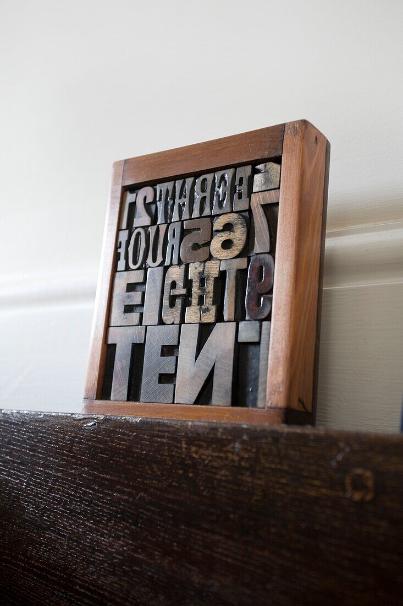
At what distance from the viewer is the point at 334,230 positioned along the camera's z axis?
0.46 m

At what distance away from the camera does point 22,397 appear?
632mm

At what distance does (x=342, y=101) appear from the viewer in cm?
49

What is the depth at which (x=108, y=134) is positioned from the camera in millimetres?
668

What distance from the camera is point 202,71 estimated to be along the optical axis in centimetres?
60

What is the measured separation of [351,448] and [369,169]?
11.6 inches

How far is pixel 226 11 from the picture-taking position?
0.60 m

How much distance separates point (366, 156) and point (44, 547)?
0.39 metres

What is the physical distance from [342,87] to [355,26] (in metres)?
0.06

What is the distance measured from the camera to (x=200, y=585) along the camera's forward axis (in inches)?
10.9

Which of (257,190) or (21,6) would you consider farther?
(21,6)

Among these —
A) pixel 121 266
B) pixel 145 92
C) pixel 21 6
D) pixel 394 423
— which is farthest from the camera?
pixel 21 6

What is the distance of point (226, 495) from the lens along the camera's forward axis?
0.90 feet

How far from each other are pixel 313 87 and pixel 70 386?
40cm

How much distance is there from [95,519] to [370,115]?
0.39 metres

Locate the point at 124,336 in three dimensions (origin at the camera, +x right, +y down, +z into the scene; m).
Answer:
(-0.06, 0.03, 0.45)

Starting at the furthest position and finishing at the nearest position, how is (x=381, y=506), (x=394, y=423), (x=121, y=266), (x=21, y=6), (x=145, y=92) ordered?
(x=21, y=6)
(x=145, y=92)
(x=121, y=266)
(x=394, y=423)
(x=381, y=506)

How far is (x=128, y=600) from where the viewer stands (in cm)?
31

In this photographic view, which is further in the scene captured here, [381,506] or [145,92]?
[145,92]

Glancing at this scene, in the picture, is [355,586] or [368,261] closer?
[355,586]

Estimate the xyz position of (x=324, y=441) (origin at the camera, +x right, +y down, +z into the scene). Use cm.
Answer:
(6, 6, 25)

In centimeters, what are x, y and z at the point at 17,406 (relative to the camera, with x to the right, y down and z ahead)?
(-22, 12, 63)

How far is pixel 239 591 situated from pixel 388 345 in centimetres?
22
